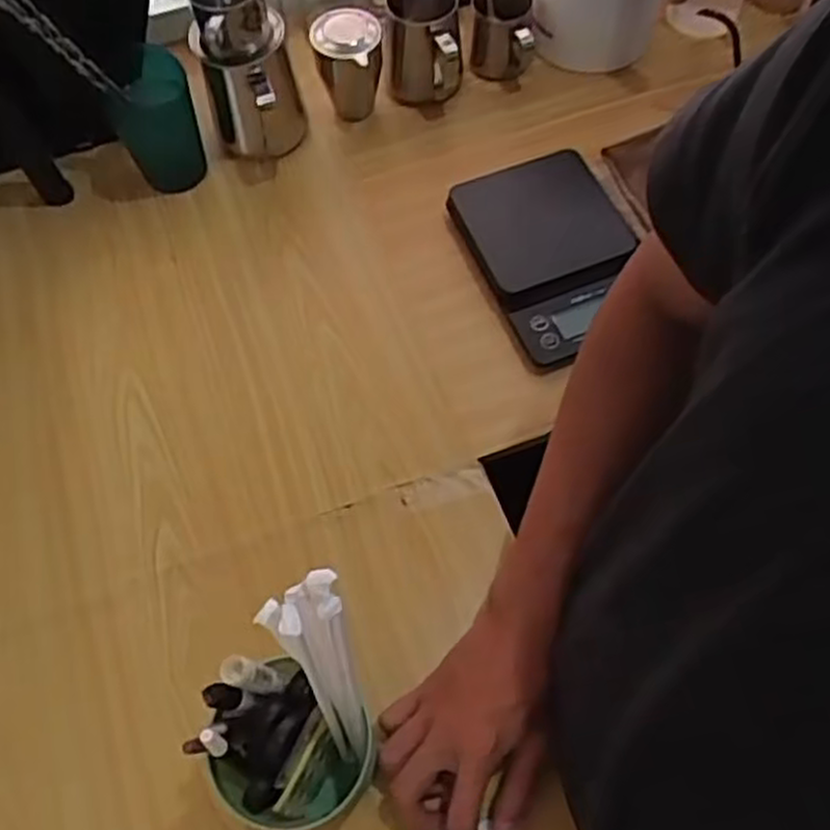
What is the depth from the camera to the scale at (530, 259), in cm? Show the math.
Opposite edges: (472, 178), (571, 361)
Actual size parallel to the image plane ≈ 17.9 cm
Size in the image = √((571 − 472)² + (361 − 178)²) = 208 px
Focal length ≈ 810 px
Distance from the camera = focal length × actual size ÷ size in the image = 810 × 17.9 ÷ 208 = 69.7 cm
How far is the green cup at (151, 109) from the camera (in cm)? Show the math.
Opposite edges: (144, 44), (180, 192)
Actual size parallel to the image plane ≈ 13.8 cm
Size in the image = √((180 − 144)² + (192 − 44)²) = 152 px
Distance from the camera = focal length × actual size ÷ size in the image = 810 × 13.8 ÷ 152 = 73.5 cm
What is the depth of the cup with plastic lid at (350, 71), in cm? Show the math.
Opposite edges: (344, 7), (348, 122)
Actual size parallel to the image plane ≈ 10.8 cm
Size in the image = √((348 − 344)² + (122 − 7)²) = 115 px
Distance from the camera = focal length × actual size ÷ size in the image = 810 × 10.8 ÷ 115 = 76.1 cm
